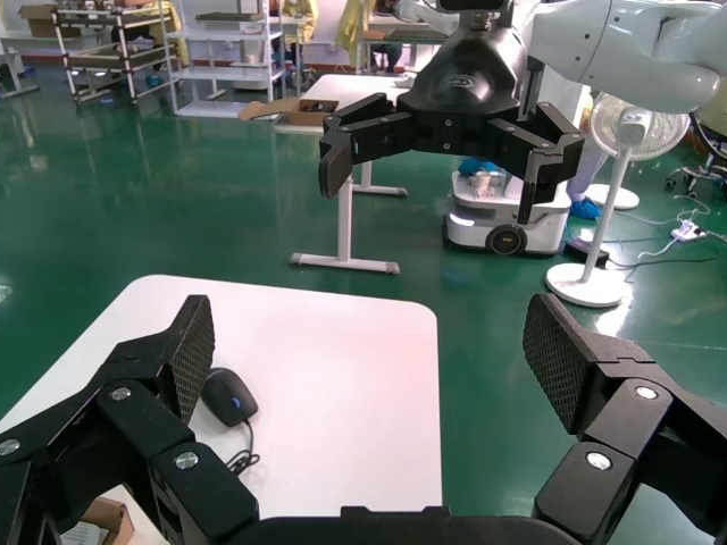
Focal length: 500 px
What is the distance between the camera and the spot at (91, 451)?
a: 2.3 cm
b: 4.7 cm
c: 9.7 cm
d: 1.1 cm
c
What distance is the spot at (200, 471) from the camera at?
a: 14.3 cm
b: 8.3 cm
b
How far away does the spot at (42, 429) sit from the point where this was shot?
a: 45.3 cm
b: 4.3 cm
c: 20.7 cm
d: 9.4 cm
d
